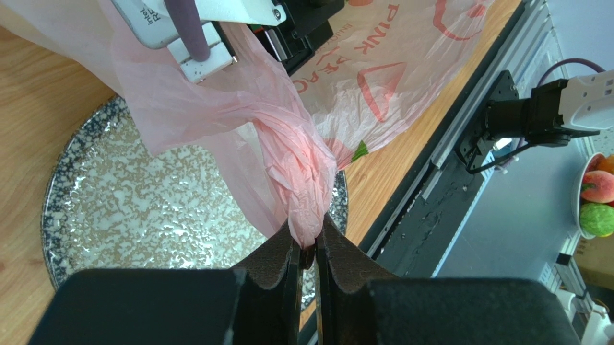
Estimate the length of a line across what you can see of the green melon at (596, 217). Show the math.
True size ≈ 7.5 cm
Opposite edges: (596, 203), (596, 235)
Apparent size = 235 − 203 = 32 px
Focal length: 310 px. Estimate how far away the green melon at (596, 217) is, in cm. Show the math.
Depth = focal length × true size ÷ apparent size = 310 × 7.5 ÷ 32 = 72.7 cm
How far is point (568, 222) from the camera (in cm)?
75.7
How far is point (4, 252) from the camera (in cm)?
22.3
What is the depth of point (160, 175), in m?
0.27
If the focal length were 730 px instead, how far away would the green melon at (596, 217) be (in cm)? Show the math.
Depth = focal length × true size ÷ apparent size = 730 × 7.5 ÷ 32 = 171.1 cm
